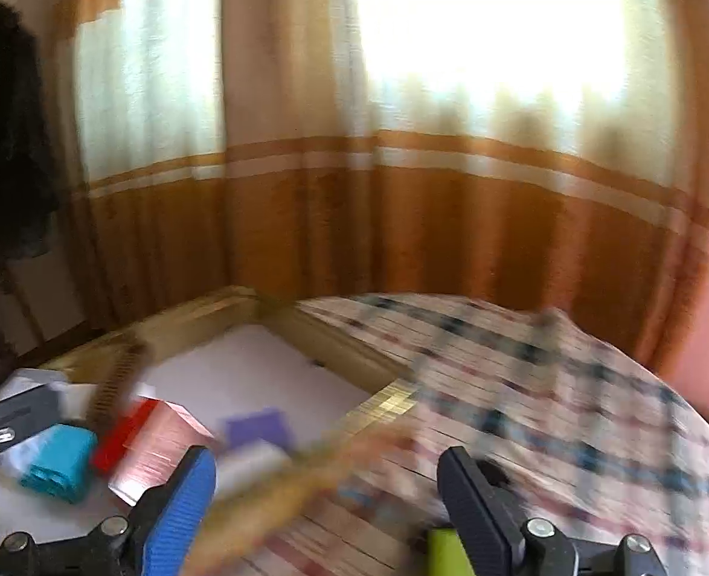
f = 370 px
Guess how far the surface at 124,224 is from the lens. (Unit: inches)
It's roughly 43.4 inches from the lens.

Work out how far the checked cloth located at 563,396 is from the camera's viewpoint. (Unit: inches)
Estimated at 10.3 inches.

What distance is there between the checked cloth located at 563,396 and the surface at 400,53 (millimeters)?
~575 millimeters

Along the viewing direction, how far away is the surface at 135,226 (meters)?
It's roughly 1.079 meters from the lens.

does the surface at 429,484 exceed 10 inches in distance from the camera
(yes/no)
No.

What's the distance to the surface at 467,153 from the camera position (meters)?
The depth is 0.566 meters.

